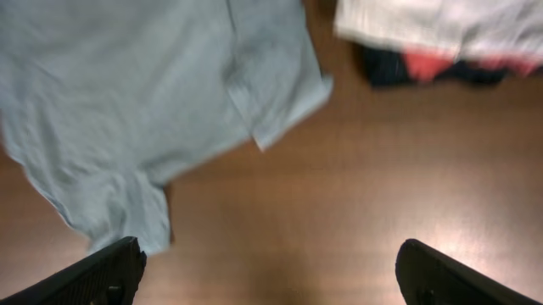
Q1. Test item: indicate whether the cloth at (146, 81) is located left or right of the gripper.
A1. left

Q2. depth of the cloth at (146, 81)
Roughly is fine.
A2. 42 cm

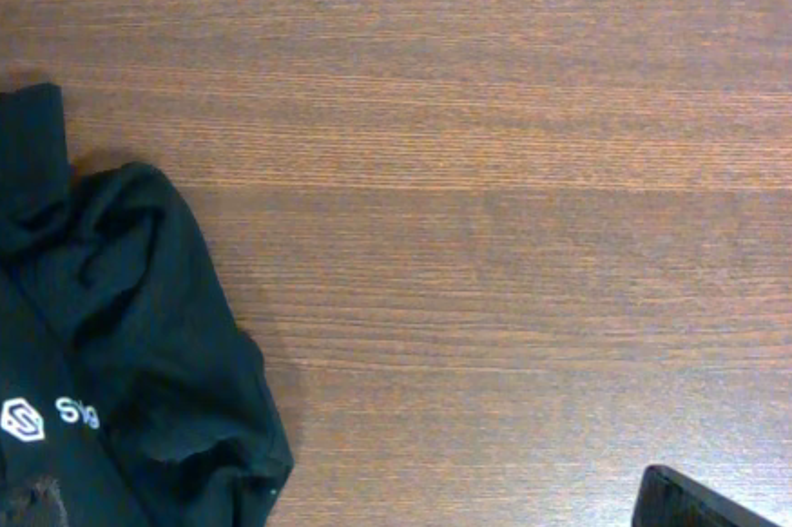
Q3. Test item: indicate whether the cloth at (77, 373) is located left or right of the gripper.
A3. left

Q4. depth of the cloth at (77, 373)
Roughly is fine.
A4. 28 cm

